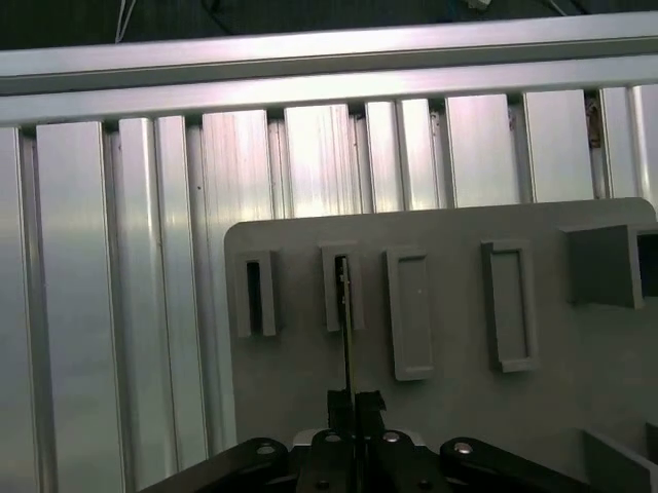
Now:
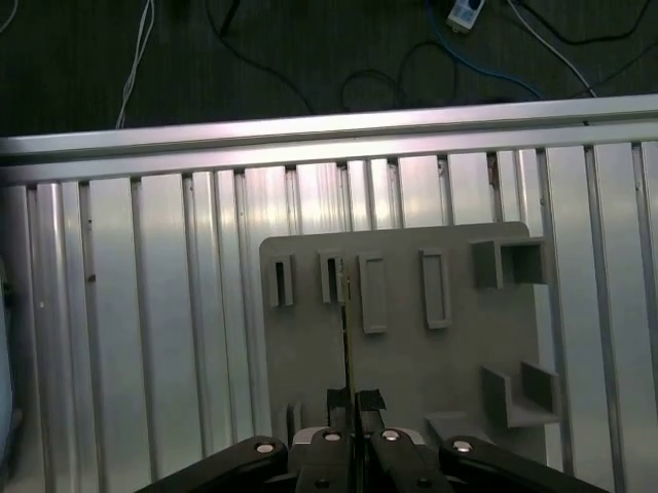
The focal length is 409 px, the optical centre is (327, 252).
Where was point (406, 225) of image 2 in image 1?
[459, 204]
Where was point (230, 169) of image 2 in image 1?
[179, 115]
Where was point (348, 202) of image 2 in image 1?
[366, 168]
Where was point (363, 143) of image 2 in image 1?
[390, 75]
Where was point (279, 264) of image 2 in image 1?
[252, 265]
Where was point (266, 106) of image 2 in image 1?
hidden
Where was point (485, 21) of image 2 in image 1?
out of view
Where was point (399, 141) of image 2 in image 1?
[446, 72]
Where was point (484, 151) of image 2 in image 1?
[581, 88]
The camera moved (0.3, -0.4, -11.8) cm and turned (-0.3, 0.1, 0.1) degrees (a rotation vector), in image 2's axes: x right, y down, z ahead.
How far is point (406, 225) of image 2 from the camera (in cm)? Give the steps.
In image 1: (459, 204)
Lens distortion: small
Corrected for the turn = (459, 204) rotated by (0.3, -0.1, -0.1) degrees = (458, 202)
Disparity in x = 458 - 406 = 52 px
Pixels from centre = 458 - 327 = 131 px
Depth = (focal length · move right - pixels from centre · move ahead) / disparity = (409 · 0.3 - 131 · (-11.8)) / 52 = (122.7 - (-1545.8)) / 52 = 1668.5 / 52 = 32.1 cm
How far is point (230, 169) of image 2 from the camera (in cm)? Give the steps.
In image 1: (179, 115)
Lens distortion: small
Corrected for the turn = (179, 115) rotated by (0.3, -0.1, -0.1) degrees = (178, 113)
Disparity in y = 113 - 169 = -56 px
Pixels from centre = 113 - 252 = -139 px
Depth = (focal length · move down - pixels from centre · move ahead) / disparity = (409 · (-0.4) - (-139) · (-11.8)) / (-56) = (-163.6 - 1640.2) / (-56) = -1803.8 / (-56) = 32.2 cm
